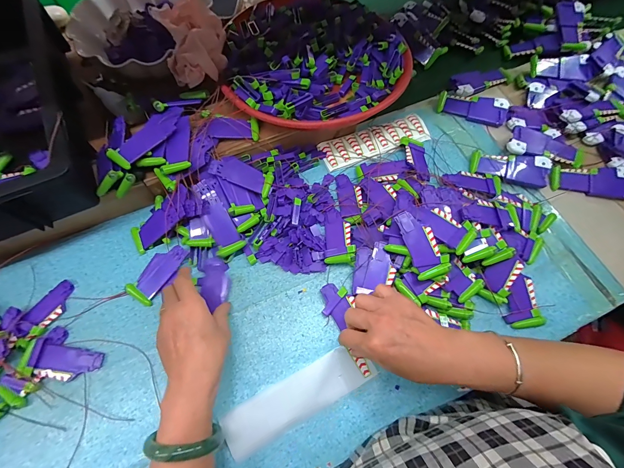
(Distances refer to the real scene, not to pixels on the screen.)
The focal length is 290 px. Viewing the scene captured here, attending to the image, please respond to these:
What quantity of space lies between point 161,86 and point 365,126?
0.361 meters

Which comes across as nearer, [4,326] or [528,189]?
[4,326]

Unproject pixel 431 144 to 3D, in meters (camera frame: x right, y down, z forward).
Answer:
(0.209, -0.157, 0.507)

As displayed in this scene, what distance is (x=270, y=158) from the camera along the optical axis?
46.3cm

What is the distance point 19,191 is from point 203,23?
0.338 meters

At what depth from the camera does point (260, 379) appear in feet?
1.206

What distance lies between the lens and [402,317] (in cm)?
31.3

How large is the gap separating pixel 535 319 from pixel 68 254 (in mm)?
665

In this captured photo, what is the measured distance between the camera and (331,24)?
1.620ft

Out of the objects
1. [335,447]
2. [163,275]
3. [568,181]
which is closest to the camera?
[335,447]

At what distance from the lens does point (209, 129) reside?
419 mm

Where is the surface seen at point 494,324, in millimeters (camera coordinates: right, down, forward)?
(250, 124, 396)

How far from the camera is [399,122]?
1.710 ft

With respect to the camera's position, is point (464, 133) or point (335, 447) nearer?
point (335, 447)

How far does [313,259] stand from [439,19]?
0.597 m

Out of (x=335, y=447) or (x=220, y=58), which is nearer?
(x=335, y=447)

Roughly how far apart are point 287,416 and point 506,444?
229 mm

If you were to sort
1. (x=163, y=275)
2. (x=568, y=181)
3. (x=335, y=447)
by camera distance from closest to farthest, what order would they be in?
(x=335, y=447)
(x=163, y=275)
(x=568, y=181)

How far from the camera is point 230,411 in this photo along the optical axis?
35.1cm

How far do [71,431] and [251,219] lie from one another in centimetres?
33.2

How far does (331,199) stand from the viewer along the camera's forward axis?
18.37 inches

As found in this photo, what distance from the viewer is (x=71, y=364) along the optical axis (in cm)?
36.4

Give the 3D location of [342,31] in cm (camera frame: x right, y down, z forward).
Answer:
(5.1, -34.1, 48.8)
